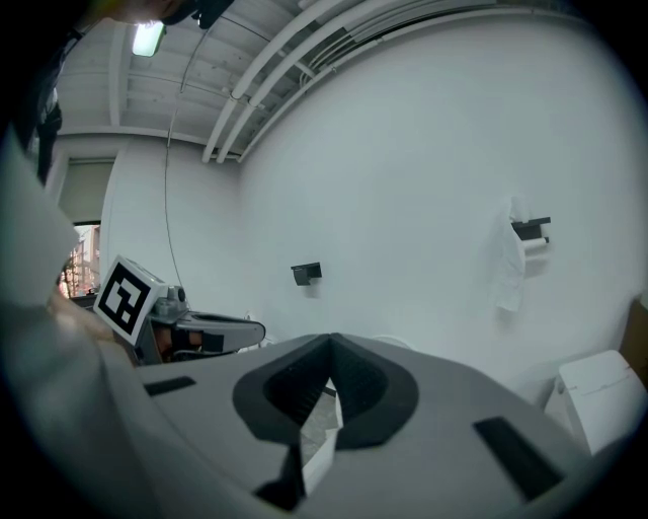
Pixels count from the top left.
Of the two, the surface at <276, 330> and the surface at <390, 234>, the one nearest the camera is the surface at <390, 234>.
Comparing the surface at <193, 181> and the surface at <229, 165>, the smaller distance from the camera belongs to the surface at <193, 181>.
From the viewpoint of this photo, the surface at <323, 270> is 97.2 cm away.
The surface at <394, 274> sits 71.1 cm from the camera.
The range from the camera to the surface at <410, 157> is 60.2 cm.
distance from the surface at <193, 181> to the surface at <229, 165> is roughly 54.0 cm
